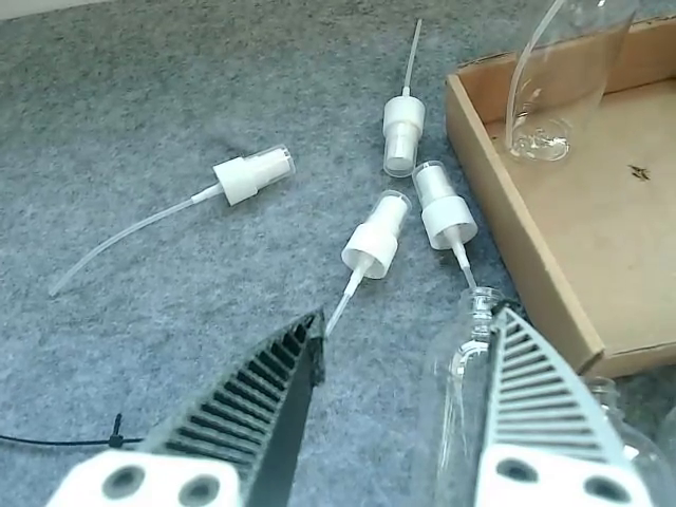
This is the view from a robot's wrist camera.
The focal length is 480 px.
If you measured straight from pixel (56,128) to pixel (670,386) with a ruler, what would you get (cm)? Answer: Around 37.2 centimetres, point to point.
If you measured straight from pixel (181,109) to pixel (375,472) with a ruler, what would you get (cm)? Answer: Around 24.9 centimetres, point to point.
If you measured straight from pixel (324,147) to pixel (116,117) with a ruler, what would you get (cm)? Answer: Around 14.7 centimetres, point to point.
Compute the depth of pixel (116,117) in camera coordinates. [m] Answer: Roughly 0.318 metres from the viewpoint.
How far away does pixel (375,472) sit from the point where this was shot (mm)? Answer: It's about 188 millimetres away.
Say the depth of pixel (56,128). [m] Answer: Approximately 0.321 metres.
